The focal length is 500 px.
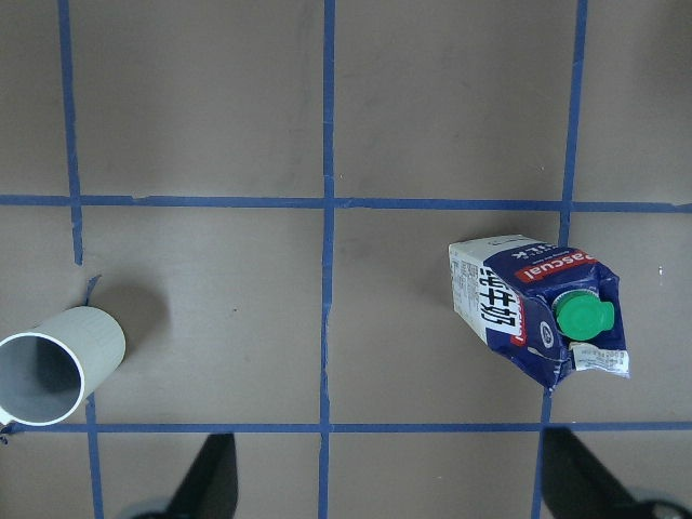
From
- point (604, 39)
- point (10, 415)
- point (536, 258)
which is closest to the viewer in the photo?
point (536, 258)

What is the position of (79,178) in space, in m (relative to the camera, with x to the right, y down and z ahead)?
(-0.257, -0.077, 0.481)

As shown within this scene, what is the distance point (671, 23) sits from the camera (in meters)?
0.474

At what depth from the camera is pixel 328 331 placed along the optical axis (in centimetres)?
51.5

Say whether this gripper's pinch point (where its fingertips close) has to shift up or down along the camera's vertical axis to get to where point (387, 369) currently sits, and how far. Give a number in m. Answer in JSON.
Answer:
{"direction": "down", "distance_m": 0.057}

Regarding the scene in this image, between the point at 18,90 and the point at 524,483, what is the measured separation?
650 mm

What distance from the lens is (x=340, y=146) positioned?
48.3 centimetres

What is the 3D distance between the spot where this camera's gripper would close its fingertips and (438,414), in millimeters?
399

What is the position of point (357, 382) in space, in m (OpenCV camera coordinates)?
(0.009, 0.128, 0.526)

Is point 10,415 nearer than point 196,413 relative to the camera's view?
Yes

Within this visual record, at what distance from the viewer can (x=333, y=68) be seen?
0.471 m

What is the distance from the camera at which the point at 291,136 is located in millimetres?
480

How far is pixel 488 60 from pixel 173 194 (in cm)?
32.6

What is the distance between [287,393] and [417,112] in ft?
1.022

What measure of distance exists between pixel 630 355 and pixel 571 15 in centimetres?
34.8

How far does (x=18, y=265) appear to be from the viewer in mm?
494

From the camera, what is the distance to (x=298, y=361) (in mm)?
519

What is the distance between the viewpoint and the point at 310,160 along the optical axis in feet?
1.590

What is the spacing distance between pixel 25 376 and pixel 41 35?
0.313 metres

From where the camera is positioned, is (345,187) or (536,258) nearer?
(536,258)

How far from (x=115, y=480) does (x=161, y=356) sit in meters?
0.152

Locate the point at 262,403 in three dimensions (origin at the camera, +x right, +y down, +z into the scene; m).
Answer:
(-0.090, 0.151, 0.526)

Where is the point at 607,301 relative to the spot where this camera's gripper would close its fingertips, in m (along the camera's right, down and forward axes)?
(0.158, -0.030, 0.170)

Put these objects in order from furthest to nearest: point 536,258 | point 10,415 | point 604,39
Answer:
point 604,39
point 10,415
point 536,258

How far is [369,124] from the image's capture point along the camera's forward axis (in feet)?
1.577

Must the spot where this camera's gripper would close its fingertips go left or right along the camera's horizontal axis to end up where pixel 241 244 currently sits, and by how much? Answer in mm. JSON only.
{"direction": "left", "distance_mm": 117}

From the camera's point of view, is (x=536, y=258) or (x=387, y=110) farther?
(x=387, y=110)
